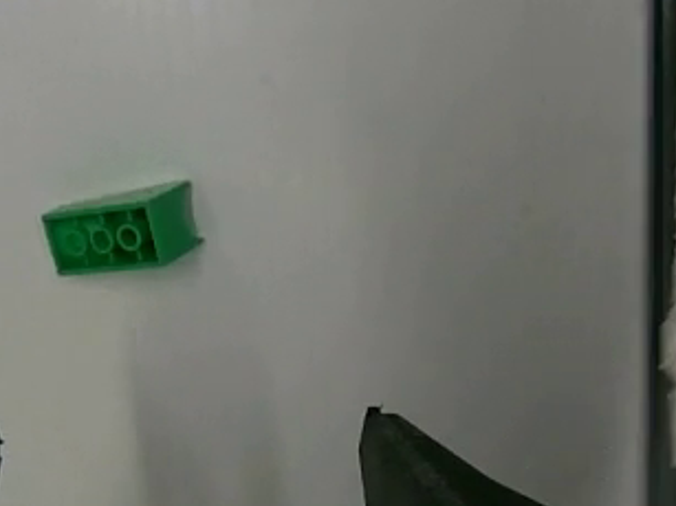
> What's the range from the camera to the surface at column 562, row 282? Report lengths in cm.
21.4cm.
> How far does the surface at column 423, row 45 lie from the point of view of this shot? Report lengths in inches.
7.9in.
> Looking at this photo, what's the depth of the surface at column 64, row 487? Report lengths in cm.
22.7cm.
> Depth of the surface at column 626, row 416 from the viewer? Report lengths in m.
0.223m.
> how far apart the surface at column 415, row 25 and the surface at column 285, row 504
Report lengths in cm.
12.5cm.
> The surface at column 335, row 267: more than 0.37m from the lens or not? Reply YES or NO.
NO.
